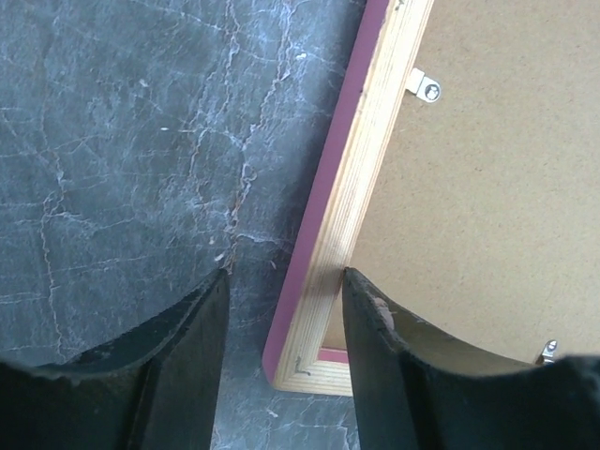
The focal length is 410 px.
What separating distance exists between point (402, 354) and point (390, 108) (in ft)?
0.285

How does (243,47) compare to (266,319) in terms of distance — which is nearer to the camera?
(243,47)

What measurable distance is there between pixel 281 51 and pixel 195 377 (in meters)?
0.110

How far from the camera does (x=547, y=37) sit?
0.552ft

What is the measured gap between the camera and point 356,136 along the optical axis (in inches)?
5.24

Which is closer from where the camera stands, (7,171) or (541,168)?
(7,171)

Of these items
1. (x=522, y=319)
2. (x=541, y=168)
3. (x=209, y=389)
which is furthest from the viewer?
(x=522, y=319)

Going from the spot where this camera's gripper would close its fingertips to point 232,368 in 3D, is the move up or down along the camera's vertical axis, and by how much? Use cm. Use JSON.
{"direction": "down", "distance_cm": 4.2}

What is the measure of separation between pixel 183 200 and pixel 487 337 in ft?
0.528

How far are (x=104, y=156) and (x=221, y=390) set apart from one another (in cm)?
10.6

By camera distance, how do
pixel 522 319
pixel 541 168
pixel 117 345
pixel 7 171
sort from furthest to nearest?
pixel 522 319 > pixel 541 168 > pixel 7 171 > pixel 117 345

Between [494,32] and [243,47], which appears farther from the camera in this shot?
[494,32]

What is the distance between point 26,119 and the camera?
125 millimetres

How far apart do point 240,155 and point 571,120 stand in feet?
0.488

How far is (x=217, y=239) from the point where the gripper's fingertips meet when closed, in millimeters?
29

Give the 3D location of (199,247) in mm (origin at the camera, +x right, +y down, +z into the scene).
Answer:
(-38, 9, 152)

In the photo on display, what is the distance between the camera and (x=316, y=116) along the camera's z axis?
5.96 inches

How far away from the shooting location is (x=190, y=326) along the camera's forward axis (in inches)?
3.53

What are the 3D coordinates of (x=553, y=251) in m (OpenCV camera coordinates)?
(0.125, 0.013, 0.201)

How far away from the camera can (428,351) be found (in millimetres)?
75

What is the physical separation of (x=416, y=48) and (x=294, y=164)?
0.057 metres

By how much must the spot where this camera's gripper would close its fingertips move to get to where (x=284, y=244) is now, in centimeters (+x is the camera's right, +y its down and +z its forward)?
(0.0, -1.1, 1.2)

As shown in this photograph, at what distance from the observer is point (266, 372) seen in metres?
0.157

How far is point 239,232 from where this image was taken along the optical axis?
15.5cm

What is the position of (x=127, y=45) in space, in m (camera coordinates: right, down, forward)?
(-0.055, -0.058, 0.128)

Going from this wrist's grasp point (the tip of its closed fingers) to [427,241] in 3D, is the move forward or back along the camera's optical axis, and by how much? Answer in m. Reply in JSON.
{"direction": "forward", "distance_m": 0.027}

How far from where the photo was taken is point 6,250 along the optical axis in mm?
133
